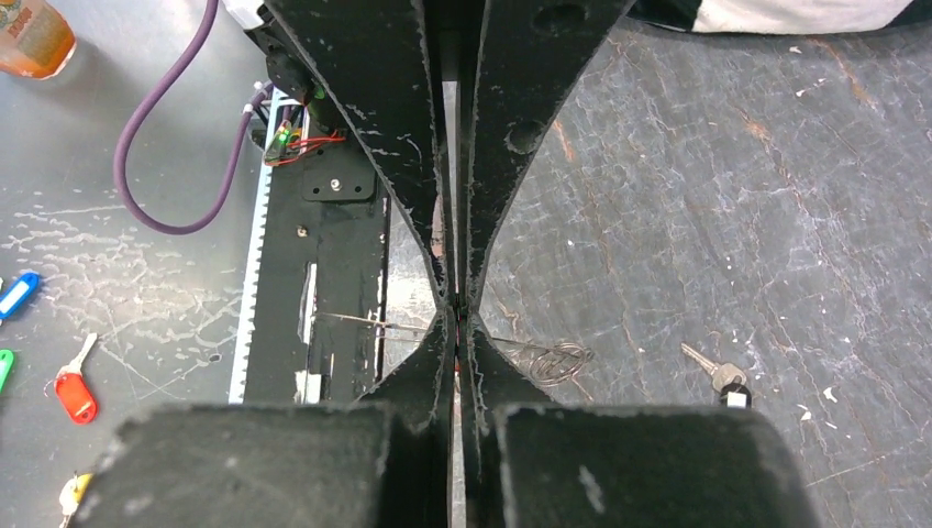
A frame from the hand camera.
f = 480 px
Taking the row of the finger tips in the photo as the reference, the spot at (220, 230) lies above it.
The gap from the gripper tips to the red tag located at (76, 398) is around 17.1 in.
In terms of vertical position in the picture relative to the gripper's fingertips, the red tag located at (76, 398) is further down.
